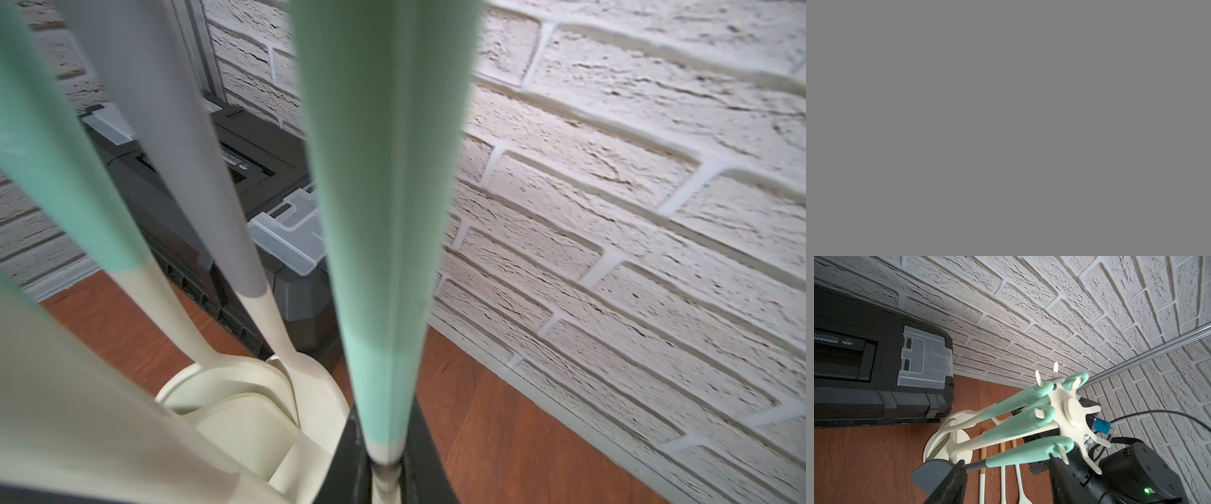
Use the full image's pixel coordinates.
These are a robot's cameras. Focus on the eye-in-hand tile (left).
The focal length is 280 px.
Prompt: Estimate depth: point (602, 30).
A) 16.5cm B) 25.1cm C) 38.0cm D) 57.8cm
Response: A

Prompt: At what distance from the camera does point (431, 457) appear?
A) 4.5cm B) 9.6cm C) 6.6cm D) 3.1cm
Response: C

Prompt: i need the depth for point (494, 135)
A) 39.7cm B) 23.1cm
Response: B

